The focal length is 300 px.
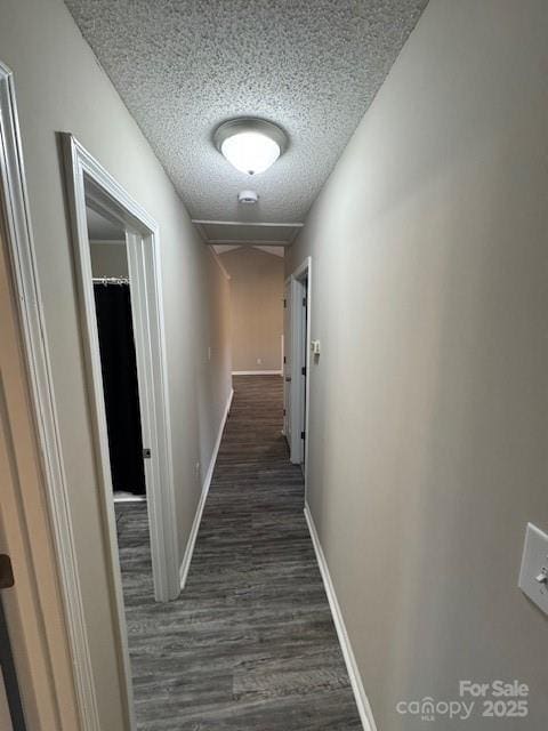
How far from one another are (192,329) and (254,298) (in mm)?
5490

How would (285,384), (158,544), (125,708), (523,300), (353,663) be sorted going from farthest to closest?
(285,384) > (158,544) > (353,663) > (125,708) > (523,300)

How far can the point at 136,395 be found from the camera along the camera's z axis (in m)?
2.66

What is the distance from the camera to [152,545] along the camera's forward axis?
170 cm

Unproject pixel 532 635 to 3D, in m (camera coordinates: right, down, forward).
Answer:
(0.43, 0.44, 0.50)

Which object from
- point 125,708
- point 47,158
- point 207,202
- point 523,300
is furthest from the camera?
point 207,202

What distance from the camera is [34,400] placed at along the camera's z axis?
62 centimetres

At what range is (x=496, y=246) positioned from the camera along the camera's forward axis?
56 centimetres

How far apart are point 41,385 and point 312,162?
1611mm

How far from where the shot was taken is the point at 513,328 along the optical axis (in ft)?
1.72

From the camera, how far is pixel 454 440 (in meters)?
0.69

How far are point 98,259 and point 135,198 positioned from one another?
201 centimetres

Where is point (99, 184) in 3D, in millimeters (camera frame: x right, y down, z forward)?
(-513, -533, 893)

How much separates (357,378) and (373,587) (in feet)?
2.66

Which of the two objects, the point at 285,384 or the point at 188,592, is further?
the point at 285,384

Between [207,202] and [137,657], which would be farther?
[207,202]

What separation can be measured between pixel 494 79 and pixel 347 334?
0.98 metres

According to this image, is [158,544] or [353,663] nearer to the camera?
[353,663]

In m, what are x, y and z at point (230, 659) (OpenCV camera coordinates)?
(-0.21, 1.42, 1.46)

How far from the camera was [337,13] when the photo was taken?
29.9 inches

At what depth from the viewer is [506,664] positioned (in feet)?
1.82

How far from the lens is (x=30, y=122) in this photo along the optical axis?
621mm

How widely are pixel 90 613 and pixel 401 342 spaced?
3.84 feet
